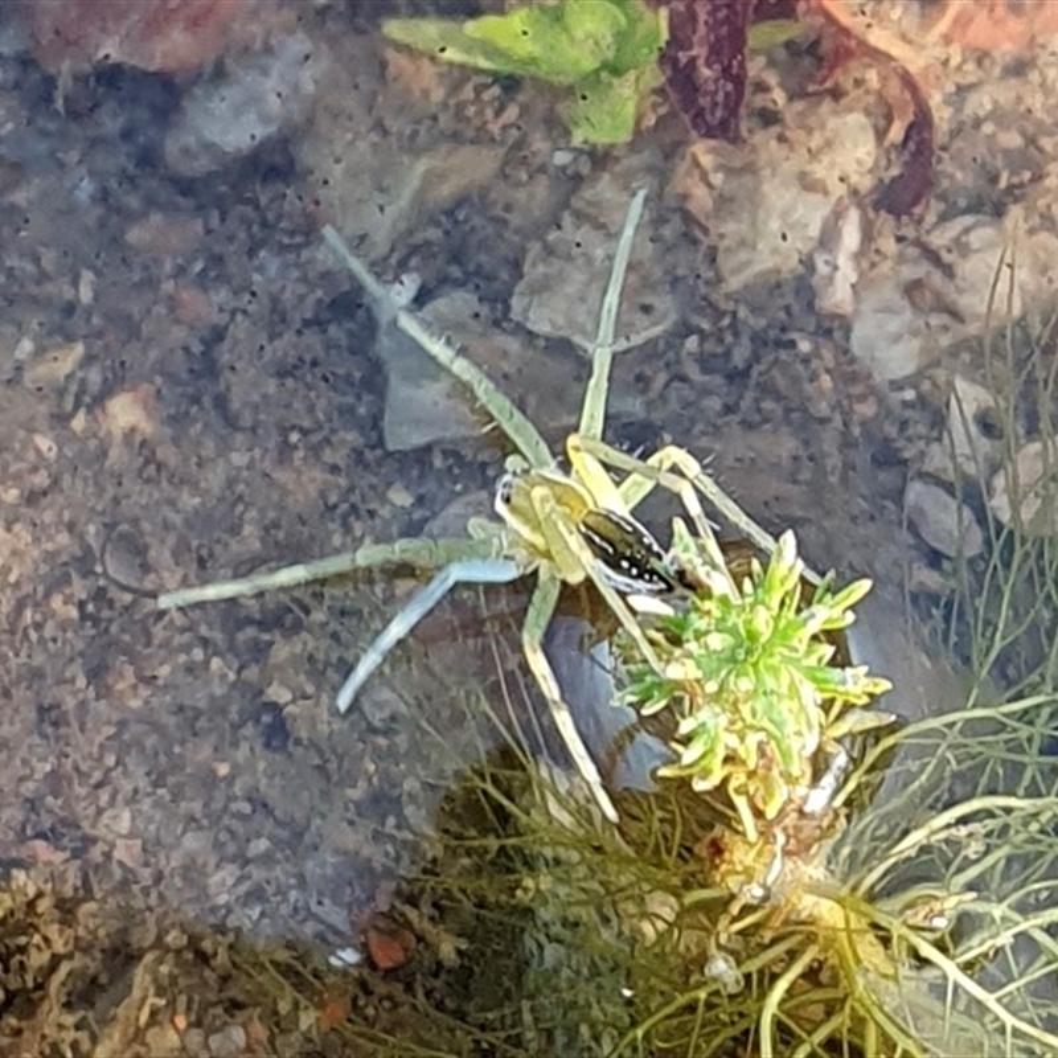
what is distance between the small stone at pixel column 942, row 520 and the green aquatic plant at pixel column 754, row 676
About 21 mm
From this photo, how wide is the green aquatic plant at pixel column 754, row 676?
About 12 mm
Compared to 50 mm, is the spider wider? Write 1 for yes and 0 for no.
0
